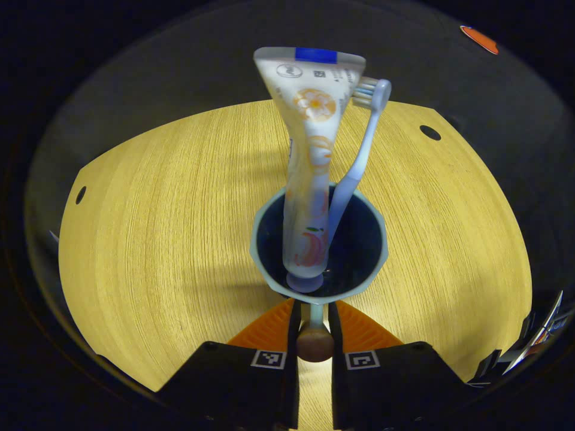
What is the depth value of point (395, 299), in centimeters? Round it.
20
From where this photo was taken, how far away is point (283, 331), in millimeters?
84
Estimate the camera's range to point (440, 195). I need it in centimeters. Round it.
26
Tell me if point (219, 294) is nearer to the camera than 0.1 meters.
no
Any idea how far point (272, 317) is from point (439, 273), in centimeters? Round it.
26
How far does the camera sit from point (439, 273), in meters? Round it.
0.21
